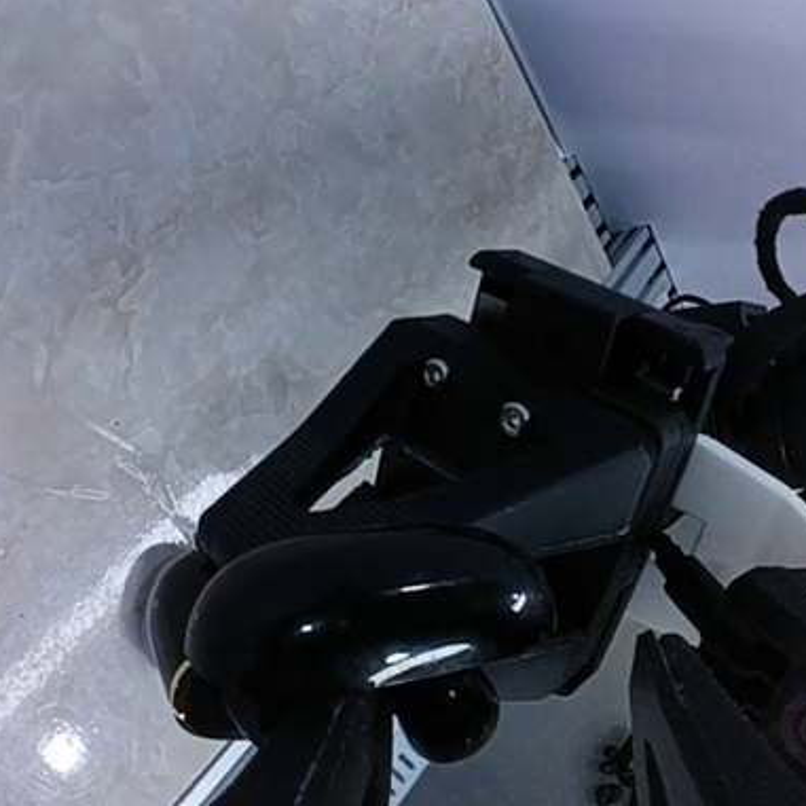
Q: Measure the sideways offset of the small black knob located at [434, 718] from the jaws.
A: 1.0 centimeters to the left.
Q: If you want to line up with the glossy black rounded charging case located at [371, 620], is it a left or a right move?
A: Left, that's it.
